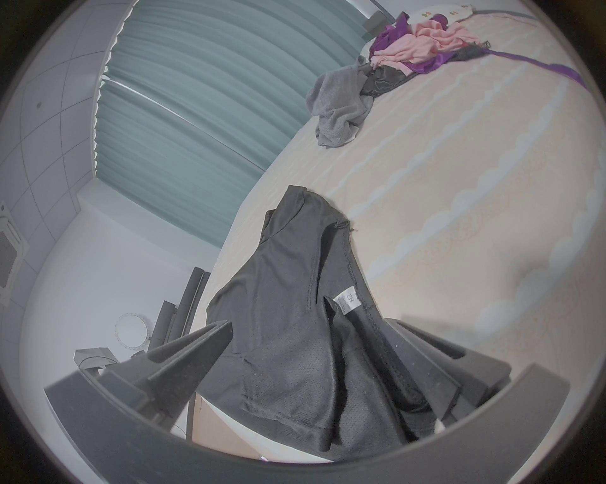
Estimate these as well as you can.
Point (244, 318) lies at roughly 0.269 m from the camera.
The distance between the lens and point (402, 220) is 0.129 m.
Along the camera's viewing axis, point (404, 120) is 0.180 m out.
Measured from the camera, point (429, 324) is 0.078 m away.
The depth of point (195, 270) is 2.104 m.
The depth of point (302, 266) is 0.206 m.
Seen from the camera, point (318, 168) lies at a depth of 0.338 m.
